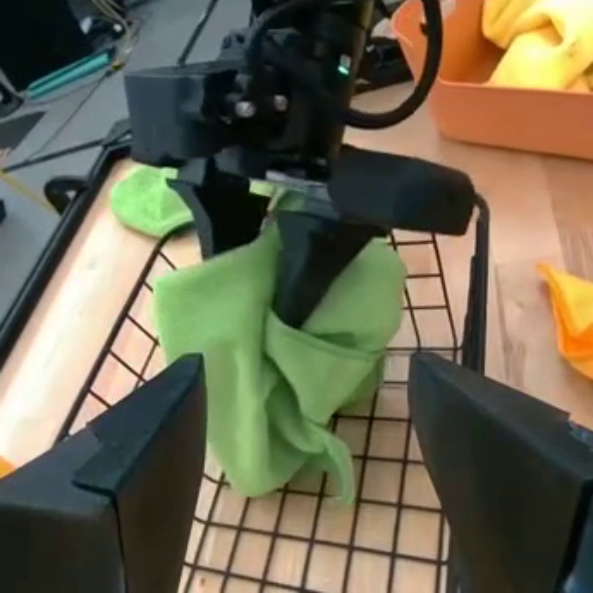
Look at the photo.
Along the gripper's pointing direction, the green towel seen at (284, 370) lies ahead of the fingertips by 15.9 centimeters.
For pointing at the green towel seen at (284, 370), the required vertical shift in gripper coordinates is down.
